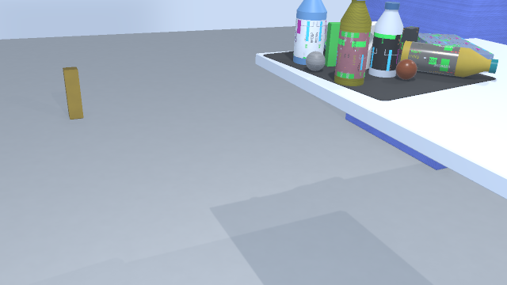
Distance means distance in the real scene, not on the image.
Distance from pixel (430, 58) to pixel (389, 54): 107 millimeters
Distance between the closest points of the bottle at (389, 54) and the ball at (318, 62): 98 millimeters
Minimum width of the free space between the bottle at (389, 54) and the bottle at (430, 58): 26 millimeters
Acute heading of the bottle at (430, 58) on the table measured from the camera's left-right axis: 26°
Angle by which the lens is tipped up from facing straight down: 67°
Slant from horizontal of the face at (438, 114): 0°
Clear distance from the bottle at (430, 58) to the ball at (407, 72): 44 millimeters
